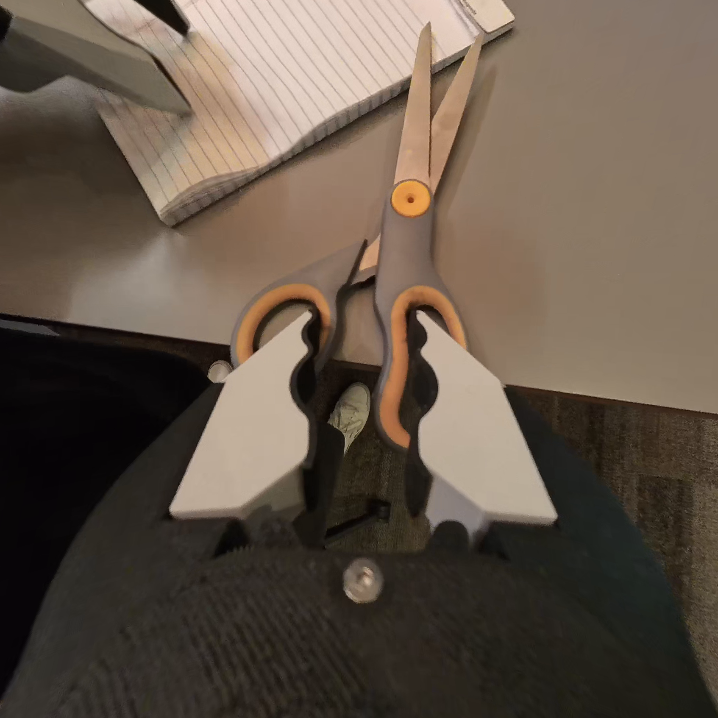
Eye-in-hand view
Prompt: Please verify whether the lens is less than 8 cm from the surface at (617, 265).
Response: no

Prompt: Which is nearest the camera out of the surface at (178, 322) and the surface at (495, 521)?
Response: the surface at (495, 521)

Prompt: Range to the surface at (558, 235)?
Response: about 15.6 cm

Prompt: Compute the depth of the surface at (400, 118) in camera coordinates.
Response: about 16.4 cm

Prompt: camera to the surface at (50, 321) distance pls
Response: about 15.9 cm

Prompt: How far is the surface at (249, 14) from where the picture was taken?
Response: about 16.7 cm

Prompt: Tell me how far it is between the surface at (249, 14) and the surface at (178, 322).
Response: about 16.2 cm

